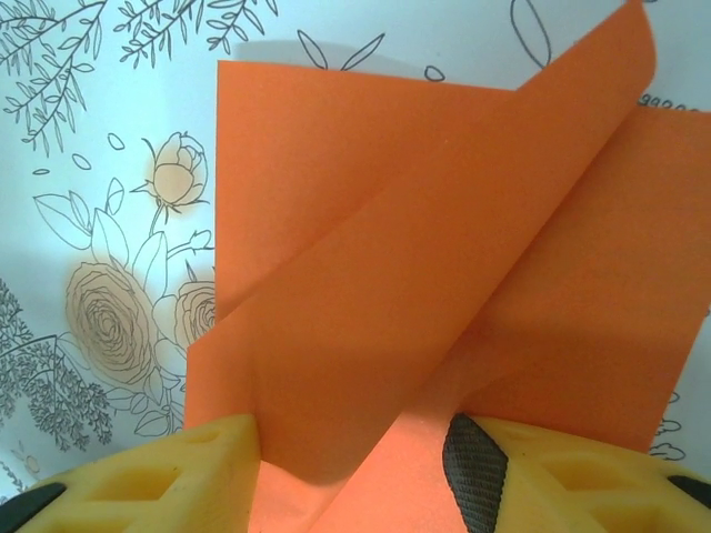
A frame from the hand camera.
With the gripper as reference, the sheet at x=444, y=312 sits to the right.
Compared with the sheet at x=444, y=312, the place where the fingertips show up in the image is lower.
